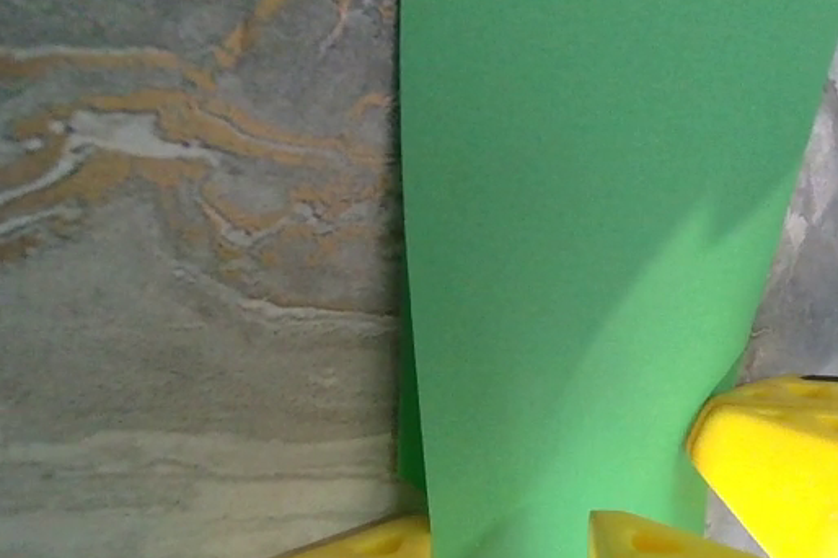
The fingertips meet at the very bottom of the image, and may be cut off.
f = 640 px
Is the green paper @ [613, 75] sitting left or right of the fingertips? Right.
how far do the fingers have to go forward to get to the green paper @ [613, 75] 0.03m.
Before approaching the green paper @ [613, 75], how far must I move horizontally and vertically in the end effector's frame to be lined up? 0.01m right, then 0.06m up.
